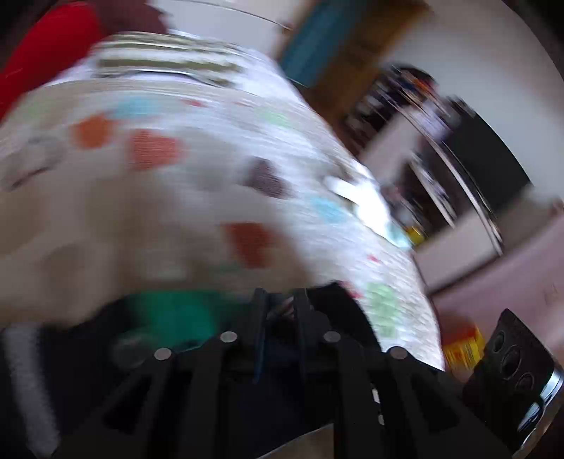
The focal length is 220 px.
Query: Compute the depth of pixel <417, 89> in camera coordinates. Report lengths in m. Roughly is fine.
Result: Roughly 1.29 m.
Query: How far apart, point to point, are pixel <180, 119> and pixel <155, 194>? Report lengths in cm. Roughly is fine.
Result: Roughly 16 cm.
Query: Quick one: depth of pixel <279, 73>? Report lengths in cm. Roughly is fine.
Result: Roughly 74 cm.
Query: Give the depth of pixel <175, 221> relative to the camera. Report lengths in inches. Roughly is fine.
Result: Roughly 8 in.
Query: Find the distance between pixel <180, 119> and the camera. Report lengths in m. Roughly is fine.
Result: Roughly 0.29 m.
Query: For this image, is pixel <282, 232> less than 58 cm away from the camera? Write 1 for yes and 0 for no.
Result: 1
